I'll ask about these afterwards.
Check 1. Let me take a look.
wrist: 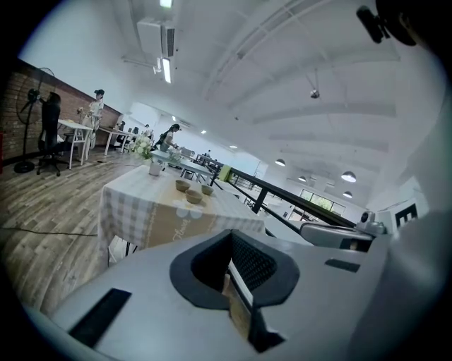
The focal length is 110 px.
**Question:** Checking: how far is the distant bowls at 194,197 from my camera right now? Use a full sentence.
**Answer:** As far as I can tell, the distant bowls at 194,197 are 0.58 meters from the camera.

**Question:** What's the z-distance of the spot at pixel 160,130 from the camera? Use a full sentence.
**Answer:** From the viewpoint of this photo, the spot at pixel 160,130 is 4.58 meters away.

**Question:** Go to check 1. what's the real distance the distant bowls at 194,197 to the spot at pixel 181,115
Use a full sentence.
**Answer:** The estimated distance from the spot at pixel 181,115 to the distant bowls at 194,197 is 4.50 meters.

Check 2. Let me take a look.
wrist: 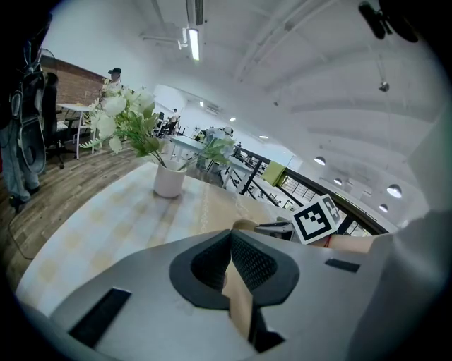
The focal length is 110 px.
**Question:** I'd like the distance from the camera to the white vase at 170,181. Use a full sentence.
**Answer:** From the lens, the white vase at 170,181 is about 0.27 meters away.

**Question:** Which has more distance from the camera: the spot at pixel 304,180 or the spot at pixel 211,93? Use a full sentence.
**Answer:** Seen from the camera, of the spot at pixel 211,93 and the spot at pixel 304,180 the further one is the spot at pixel 211,93.

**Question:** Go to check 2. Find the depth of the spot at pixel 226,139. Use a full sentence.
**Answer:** From the lens, the spot at pixel 226,139 is about 0.32 meters away.

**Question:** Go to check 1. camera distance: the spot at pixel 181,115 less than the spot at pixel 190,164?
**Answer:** No

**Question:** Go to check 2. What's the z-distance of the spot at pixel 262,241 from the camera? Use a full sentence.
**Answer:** The spot at pixel 262,241 lies at roughly 0.08 meters from the camera.

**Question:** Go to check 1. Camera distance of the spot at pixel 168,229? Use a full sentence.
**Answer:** From where the picture was taken, the spot at pixel 168,229 is about 0.47 meters away.

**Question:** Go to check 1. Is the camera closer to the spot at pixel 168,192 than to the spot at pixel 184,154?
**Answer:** Yes

